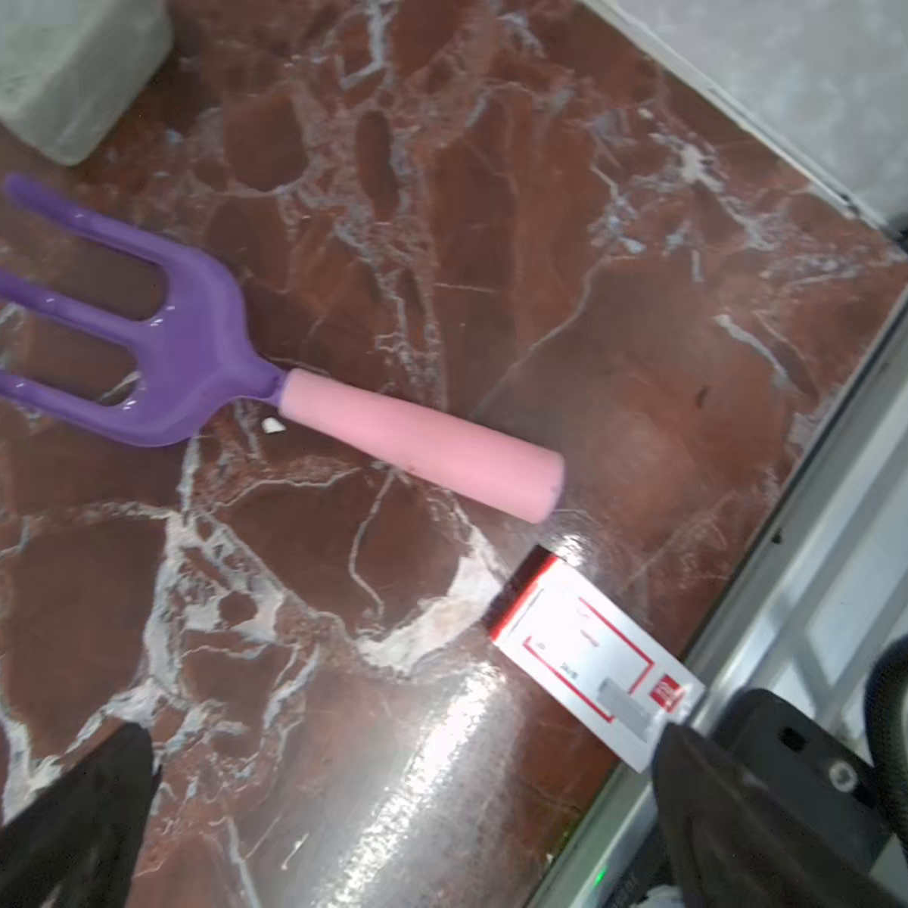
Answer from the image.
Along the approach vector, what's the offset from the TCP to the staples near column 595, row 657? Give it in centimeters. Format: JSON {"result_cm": 7.4}
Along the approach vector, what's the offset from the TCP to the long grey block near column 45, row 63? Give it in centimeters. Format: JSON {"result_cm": 13.5}
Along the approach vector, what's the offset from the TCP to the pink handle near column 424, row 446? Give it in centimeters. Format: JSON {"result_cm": 9.7}
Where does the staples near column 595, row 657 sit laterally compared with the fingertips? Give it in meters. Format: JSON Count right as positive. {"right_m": 0.074}
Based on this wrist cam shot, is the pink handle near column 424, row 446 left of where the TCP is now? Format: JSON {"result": false}
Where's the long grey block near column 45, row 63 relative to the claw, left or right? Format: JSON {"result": "left"}
